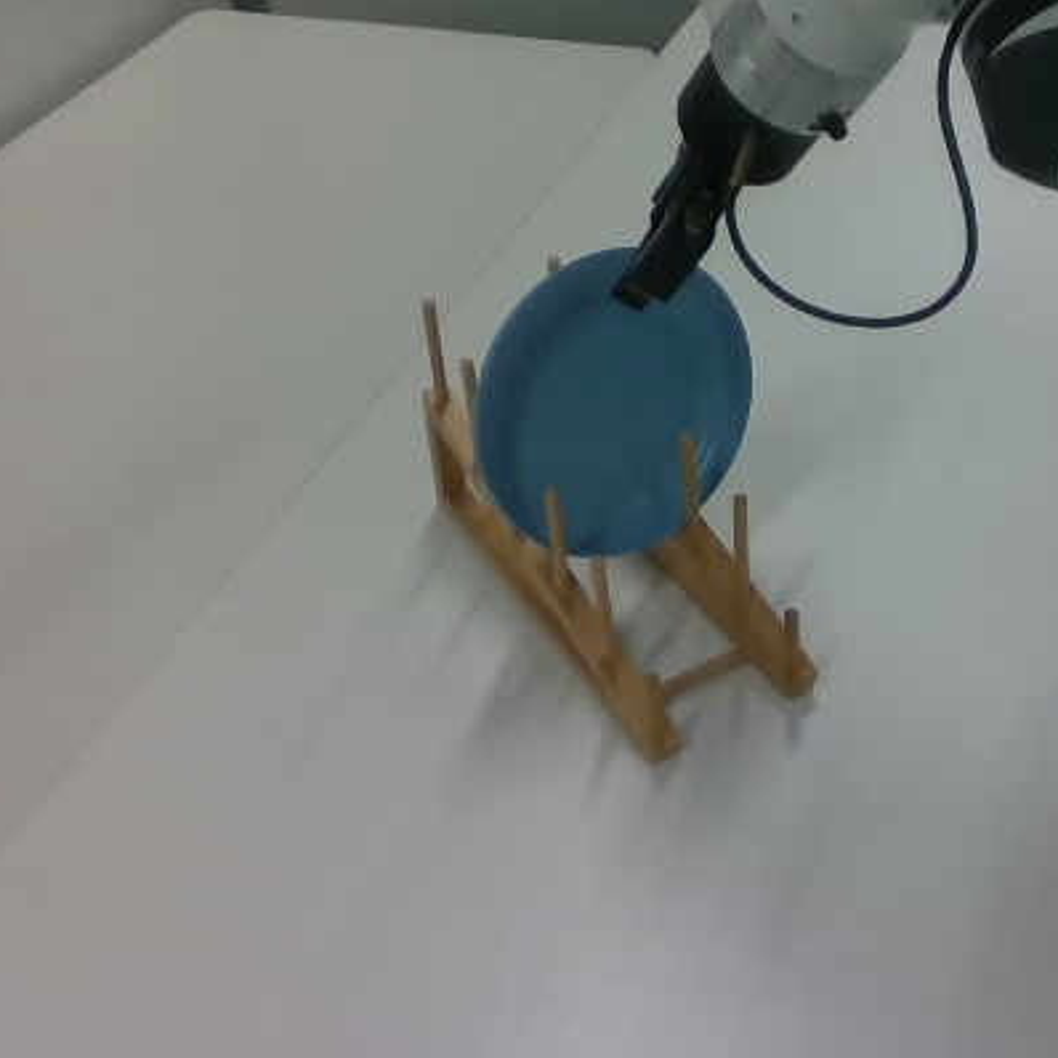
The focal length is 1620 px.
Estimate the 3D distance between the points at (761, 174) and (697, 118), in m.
0.045
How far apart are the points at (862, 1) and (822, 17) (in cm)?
2.5
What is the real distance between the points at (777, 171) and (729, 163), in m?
0.028
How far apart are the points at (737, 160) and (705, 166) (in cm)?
1.9
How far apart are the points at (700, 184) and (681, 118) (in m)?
0.037
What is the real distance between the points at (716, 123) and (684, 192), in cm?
4.9
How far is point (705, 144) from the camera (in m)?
0.854
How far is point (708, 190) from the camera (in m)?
0.874
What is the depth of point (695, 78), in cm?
85.5
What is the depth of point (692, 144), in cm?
86.1
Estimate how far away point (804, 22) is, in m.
0.768
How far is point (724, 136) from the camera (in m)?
0.843
